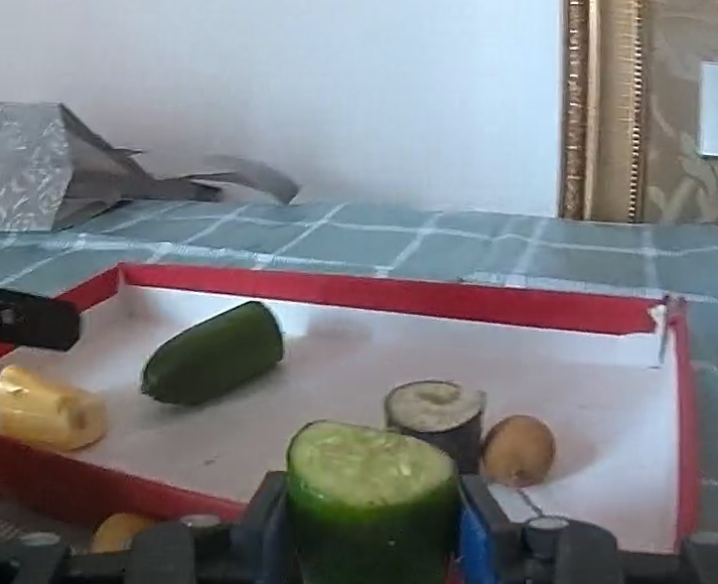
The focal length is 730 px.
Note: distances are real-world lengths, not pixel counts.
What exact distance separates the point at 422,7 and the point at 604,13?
0.730ft

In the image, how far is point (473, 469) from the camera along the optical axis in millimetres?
257

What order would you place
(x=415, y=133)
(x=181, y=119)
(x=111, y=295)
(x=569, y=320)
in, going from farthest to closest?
(x=181, y=119) → (x=415, y=133) → (x=111, y=295) → (x=569, y=320)

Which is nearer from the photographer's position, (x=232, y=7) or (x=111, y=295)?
(x=111, y=295)

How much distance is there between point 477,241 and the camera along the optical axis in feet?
1.885

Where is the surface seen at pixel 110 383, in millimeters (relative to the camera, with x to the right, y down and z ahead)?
(-124, 45, 355)

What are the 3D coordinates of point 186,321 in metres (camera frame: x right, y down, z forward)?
(-0.100, 0.017, 0.422)

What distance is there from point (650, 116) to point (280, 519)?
2.094 feet

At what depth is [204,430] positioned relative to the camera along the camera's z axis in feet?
1.021

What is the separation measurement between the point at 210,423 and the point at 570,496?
0.510 ft

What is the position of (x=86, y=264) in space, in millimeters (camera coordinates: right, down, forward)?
(-211, -22, 547)

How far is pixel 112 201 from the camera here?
698mm

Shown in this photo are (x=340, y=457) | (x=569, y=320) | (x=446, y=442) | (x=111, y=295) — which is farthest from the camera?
(x=111, y=295)

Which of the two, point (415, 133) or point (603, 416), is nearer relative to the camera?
point (603, 416)

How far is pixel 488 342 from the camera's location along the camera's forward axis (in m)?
0.366

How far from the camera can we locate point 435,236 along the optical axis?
0.592 metres

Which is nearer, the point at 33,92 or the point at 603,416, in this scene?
the point at 603,416

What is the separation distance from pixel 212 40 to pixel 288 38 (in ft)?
0.336

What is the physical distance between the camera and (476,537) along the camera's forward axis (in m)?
0.105

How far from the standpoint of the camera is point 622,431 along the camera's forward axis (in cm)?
29.3

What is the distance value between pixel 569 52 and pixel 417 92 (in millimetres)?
206

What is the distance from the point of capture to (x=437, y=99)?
800 mm

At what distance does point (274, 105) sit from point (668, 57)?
0.454 m
